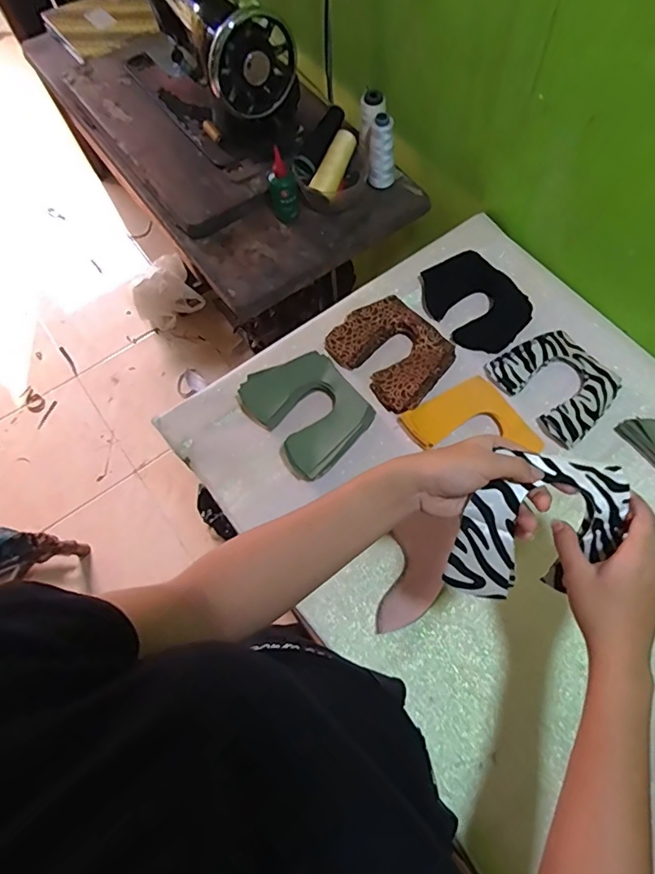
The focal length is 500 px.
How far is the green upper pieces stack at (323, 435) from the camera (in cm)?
65.9
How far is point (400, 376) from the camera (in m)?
0.69
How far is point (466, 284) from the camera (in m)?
0.73
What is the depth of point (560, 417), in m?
0.67
